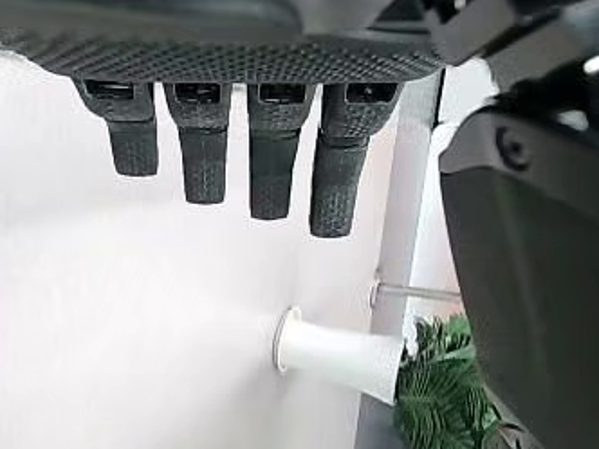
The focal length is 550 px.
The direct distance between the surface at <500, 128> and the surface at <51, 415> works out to 1021 millimeters.
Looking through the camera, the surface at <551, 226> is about 65 millimeters away.
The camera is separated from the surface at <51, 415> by 909 millimeters.
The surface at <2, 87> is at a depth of 740 millimeters.
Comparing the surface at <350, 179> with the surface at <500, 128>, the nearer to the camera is the surface at <500, 128>.
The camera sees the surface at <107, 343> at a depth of 1036 millimeters.
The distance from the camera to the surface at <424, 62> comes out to 84 millimeters.
